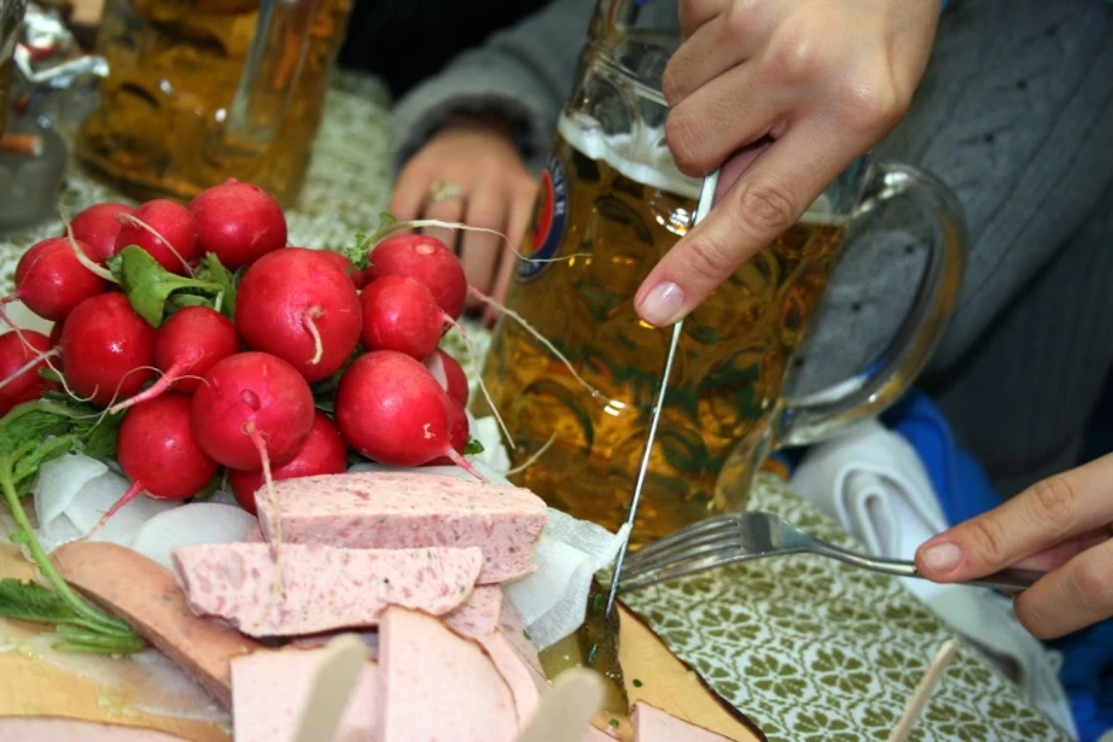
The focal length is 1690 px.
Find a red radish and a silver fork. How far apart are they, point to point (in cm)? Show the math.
Red radish: at (395, 412), depth ≈ 47.1 cm
Silver fork: at (766, 543), depth ≈ 53.5 cm
Difference across the image ≈ 11.9 cm
Depth difference = 53.5 - 47.1 = 6.4 cm
Total distance = √(difference across the image² + depth difference²) = √(11.9² + 6.4²) = 13.5 cm
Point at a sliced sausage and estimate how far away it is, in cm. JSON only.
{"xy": [320, 583], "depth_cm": 43.7}
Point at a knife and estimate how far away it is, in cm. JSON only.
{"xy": [656, 414], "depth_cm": 51.9}
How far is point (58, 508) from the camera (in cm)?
45.6
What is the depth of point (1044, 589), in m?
0.535
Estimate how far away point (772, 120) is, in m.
0.483
